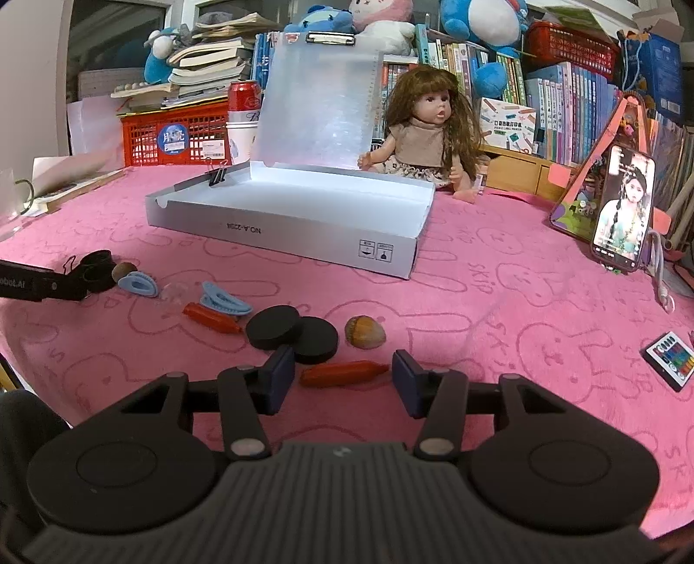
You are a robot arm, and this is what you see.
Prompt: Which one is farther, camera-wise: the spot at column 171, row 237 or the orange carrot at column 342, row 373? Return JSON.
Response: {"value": "spot at column 171, row 237"}

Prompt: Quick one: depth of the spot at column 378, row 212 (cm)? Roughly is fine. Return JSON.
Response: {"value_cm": 38}

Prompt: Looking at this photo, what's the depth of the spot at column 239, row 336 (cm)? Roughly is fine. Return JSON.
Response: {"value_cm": 19}

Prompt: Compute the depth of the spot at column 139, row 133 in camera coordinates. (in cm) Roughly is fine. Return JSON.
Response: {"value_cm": 66}

